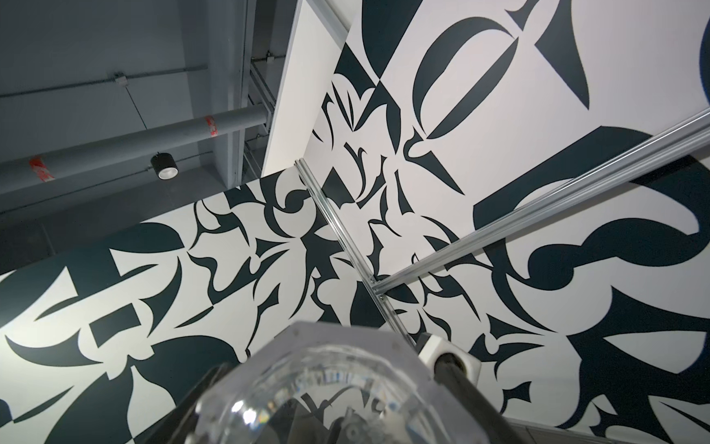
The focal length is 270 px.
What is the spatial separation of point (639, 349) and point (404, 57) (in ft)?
2.038

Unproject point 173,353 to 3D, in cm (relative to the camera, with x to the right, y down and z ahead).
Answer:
(-47.0, 31.6, 67.5)

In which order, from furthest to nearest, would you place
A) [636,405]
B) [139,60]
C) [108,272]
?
[139,60] → [108,272] → [636,405]

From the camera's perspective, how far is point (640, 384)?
0.484 m

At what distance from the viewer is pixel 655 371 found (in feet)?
1.516

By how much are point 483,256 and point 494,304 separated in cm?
11.3

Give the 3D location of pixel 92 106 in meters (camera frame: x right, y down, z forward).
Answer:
(-2.262, -0.934, 2.208)

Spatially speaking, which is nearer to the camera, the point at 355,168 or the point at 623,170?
the point at 623,170

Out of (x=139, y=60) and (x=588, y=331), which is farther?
(x=139, y=60)

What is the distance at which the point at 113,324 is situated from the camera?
643 millimetres

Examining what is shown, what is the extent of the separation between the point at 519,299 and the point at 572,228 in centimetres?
18.4

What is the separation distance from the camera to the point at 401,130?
2.091ft

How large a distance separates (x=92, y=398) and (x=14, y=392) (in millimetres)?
142

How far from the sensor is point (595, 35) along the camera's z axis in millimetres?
367

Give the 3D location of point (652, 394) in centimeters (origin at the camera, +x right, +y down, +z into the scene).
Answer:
(47.9, 26.0, 47.6)

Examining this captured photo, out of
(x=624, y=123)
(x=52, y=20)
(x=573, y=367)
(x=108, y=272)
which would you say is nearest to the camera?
(x=624, y=123)

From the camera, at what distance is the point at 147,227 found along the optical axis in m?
0.746

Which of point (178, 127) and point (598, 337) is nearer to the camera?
point (598, 337)

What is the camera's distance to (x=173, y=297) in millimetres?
715

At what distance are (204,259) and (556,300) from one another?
860 mm

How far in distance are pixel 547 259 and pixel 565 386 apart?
0.881ft

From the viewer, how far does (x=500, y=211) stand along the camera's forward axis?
0.548 metres

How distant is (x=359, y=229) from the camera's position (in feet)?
3.010
